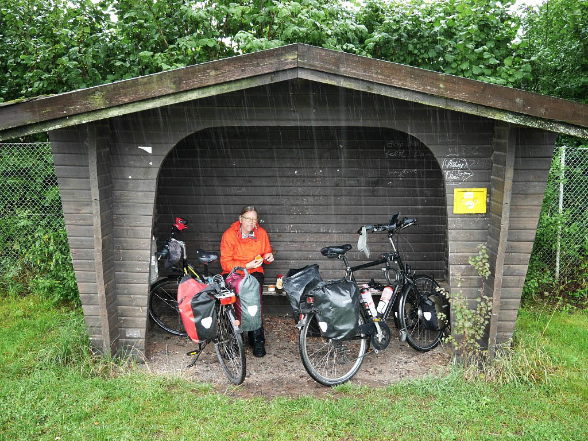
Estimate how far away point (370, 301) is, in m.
4.816
